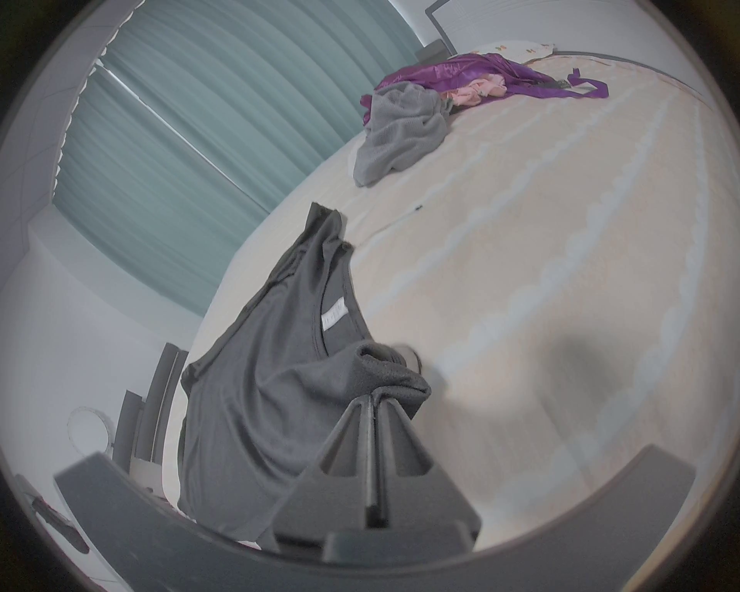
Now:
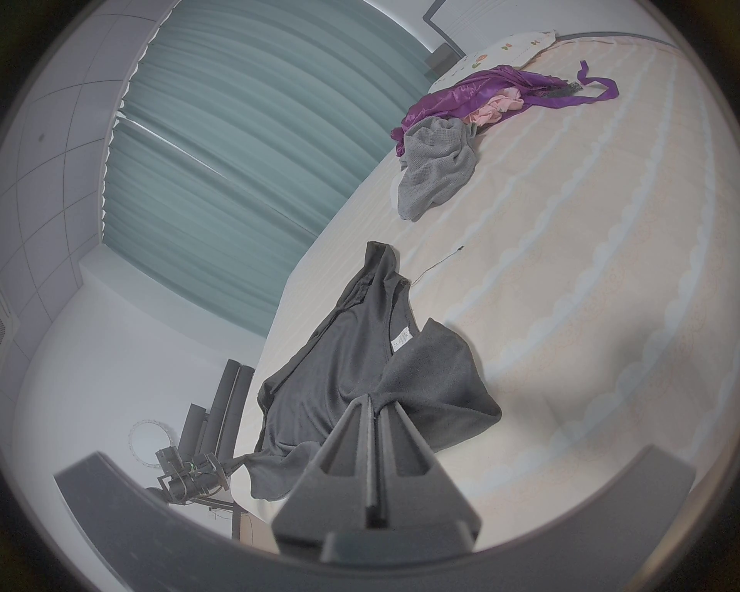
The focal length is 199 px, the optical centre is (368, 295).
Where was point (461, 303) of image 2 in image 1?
[414, 267]
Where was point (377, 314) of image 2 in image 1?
[309, 284]
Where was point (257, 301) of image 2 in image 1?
[201, 279]
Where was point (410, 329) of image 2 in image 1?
[346, 301]
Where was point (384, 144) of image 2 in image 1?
[355, 128]
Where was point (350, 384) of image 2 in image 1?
[268, 369]
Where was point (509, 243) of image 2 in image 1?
[479, 201]
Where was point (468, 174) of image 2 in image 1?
[436, 142]
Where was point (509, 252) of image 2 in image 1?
[480, 210]
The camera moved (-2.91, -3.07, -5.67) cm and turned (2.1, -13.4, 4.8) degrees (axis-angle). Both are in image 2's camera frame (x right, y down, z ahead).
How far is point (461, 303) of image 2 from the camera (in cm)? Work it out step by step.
Same point in image 1: (414, 267)
Lens distortion: small
Corrected for the turn = (414, 267) rotated by (-2.1, 13.4, -4.8) degrees = (464, 266)
Disparity in y = 266 - 303 = -37 px
Pixels from centre = 266 - 295 = -29 px
Depth = (focal length * move down - pixels from centre * move ahead) / disparity = (199 * (-3.07) - (-29) * (-5.67)) / (-37) = (-610.93 - 164.43) / (-37) = -775.36 / (-37) = 21.0 cm
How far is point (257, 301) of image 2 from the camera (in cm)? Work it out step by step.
Same point in image 1: (201, 279)
Lens distortion: too large to triangulate
Estimated depth ≈ 214.8 cm
